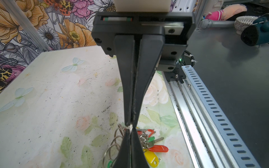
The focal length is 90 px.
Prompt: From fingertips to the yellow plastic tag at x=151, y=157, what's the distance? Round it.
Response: 7 inches

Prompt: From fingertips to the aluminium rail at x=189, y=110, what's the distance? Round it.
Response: 11 inches

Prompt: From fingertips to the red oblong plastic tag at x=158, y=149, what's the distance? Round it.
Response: 7 inches

